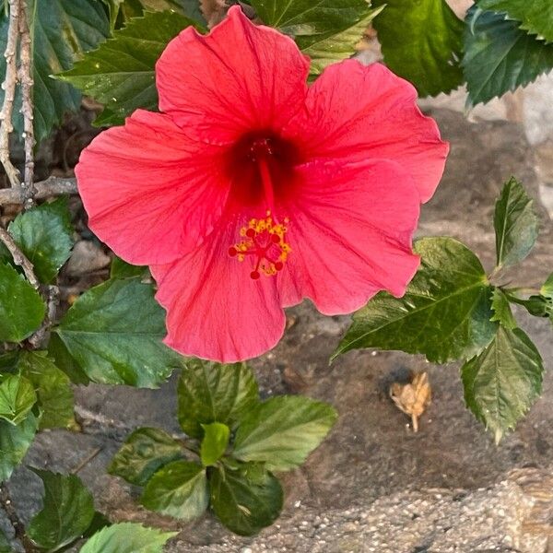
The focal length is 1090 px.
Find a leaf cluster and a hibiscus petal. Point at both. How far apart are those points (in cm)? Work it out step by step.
Leaf cluster: at (469, 316), depth ≈ 42.0 cm
Hibiscus petal: at (371, 123), depth ≈ 32.9 cm
Difference across the image ≈ 7.7 cm
Depth difference = 42.0 - 32.9 = 9.1 cm
Distance = sqrt(difference across the image^2 + depth difference^2) = sqrt(7.7^2 + 9.1^2) = 11.9 cm
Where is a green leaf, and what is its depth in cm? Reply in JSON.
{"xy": [431, 309], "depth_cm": 41.7}
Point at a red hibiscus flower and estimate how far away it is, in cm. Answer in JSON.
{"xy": [264, 186], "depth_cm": 35.6}
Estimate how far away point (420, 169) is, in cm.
33.5
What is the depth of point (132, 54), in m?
0.36
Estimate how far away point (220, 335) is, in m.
0.36
